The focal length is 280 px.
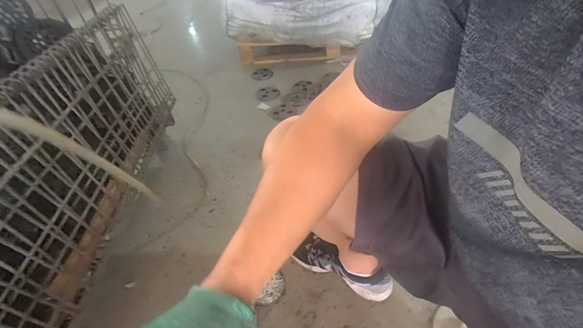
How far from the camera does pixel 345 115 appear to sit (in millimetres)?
316

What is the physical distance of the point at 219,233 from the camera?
0.861 meters

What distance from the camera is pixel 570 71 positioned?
16.7cm

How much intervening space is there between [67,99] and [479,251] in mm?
774

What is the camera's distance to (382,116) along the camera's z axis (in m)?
0.316

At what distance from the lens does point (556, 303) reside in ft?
0.648

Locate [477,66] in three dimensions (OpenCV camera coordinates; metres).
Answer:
(0.142, -0.074, 0.213)

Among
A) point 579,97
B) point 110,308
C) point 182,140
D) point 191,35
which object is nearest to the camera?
point 579,97

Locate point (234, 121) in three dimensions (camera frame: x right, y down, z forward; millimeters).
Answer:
(-263, -194, 1287)

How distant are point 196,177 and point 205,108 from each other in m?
0.475

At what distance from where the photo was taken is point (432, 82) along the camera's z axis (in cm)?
25.8

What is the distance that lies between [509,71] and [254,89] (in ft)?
4.292

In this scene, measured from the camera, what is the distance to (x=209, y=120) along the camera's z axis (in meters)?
1.303

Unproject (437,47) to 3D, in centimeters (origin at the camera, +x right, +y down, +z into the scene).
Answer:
(12.3, -9.8, 23.5)

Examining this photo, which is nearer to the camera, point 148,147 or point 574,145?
point 574,145

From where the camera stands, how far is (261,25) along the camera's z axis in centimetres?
141.8

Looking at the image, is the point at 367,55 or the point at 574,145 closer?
the point at 574,145

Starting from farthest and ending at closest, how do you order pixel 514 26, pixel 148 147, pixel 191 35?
1. pixel 191 35
2. pixel 148 147
3. pixel 514 26

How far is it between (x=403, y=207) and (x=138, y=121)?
799 millimetres

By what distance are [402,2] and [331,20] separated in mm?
1165

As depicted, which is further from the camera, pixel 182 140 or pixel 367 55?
pixel 182 140

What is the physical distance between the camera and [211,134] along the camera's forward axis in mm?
1233

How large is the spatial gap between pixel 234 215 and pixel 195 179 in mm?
237
